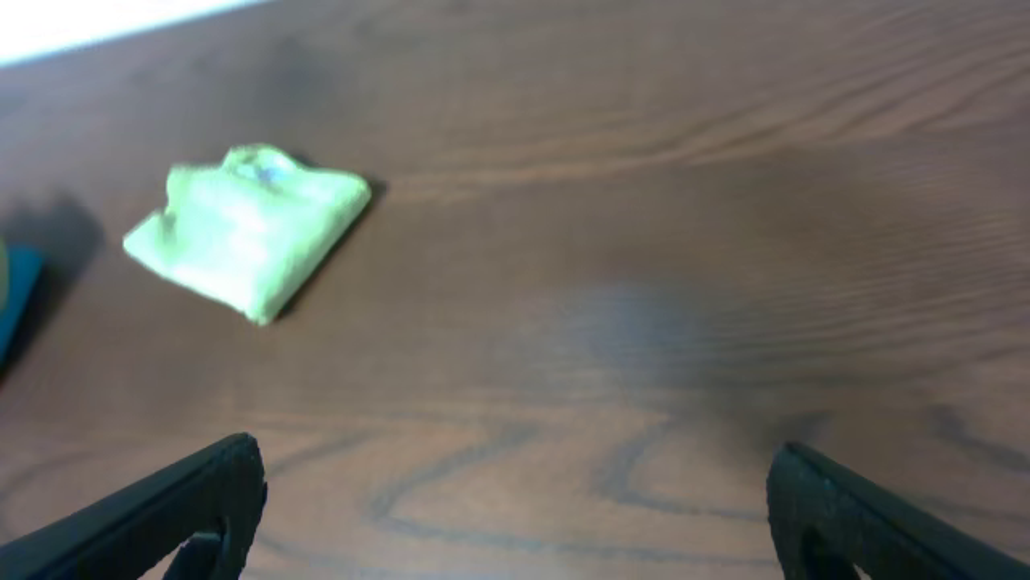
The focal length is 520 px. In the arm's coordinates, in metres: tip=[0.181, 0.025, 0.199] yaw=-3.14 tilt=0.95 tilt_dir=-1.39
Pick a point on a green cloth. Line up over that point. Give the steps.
Green cloth: pixel (237, 240)
Where the gripper would land: (609, 542)
Error right in the image ~ -0.249 m
Error up in the image ~ 0.196 m
Image right, in the arm's axes = (cos(yaw), sin(yaw)) = (cos(-3.14), sin(-3.14)) = (-1.000, -0.002)
Image up, in the arm's axes = (-sin(yaw), cos(yaw)) = (0.002, -1.000)
Move = error right * image right + error up * image up = -0.249 * (-1.000, -0.002) + 0.196 * (0.002, -1.000) = (0.249, -0.196) m
New position = tip + move = (0.181, 0.025) + (0.249, -0.196) = (0.430, -0.171) m
Length of the move = sqrt(0.249**2 + (-0.196)**2) = 0.317 m
Lined up before the move (within 0.02 m)? 0.317 >= 0.02, so no
